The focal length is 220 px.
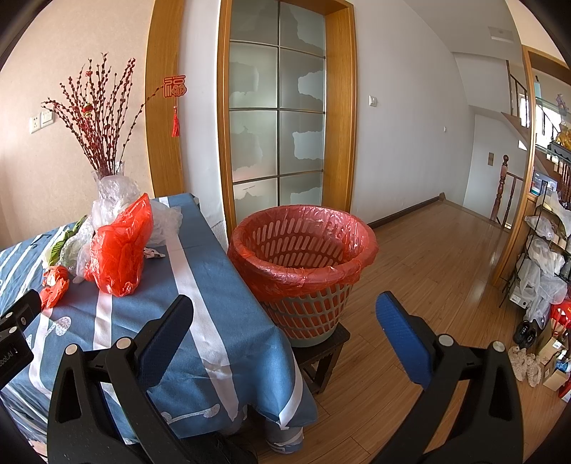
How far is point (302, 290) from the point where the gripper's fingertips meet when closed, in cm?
19.3

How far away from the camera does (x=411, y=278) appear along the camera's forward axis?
1396mm

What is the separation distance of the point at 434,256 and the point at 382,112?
52.69 inches

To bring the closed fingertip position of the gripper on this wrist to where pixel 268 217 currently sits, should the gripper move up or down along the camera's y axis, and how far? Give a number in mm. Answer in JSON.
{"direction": "up", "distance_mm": 71}

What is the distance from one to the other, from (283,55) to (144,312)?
169.5 centimetres

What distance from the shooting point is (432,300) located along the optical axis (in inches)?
46.25

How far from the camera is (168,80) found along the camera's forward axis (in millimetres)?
415

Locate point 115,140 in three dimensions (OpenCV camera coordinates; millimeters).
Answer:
(-567, -307, 529)

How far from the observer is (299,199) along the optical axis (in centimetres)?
182.3

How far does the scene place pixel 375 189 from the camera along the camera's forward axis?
187.7 cm

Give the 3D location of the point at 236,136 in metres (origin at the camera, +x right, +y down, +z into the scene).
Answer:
(-0.318, -0.628, 1.323)

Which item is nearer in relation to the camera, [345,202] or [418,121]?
[345,202]

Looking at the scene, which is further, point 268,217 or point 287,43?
point 287,43

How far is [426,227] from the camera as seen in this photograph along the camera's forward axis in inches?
84.29

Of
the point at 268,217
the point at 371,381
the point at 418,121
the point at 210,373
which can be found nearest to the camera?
the point at 210,373

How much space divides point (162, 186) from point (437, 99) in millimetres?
3291

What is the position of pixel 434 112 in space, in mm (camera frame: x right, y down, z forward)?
(1985, -1586, 2086)

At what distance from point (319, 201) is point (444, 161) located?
2.52 metres

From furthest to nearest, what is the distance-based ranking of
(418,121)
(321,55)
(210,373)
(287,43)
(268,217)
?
1. (418,121)
2. (321,55)
3. (287,43)
4. (268,217)
5. (210,373)

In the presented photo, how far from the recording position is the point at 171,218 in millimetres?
387

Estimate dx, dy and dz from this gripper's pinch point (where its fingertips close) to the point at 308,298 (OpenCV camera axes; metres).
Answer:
(0.040, 0.076, 0.234)

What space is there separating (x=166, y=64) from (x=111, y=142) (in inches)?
19.49

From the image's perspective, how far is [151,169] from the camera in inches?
33.95

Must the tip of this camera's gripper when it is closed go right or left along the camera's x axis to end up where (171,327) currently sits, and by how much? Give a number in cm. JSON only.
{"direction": "left", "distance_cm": 5.0}

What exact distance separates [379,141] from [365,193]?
1.621 ft

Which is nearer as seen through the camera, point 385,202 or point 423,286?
point 423,286

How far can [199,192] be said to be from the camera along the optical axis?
106.8cm
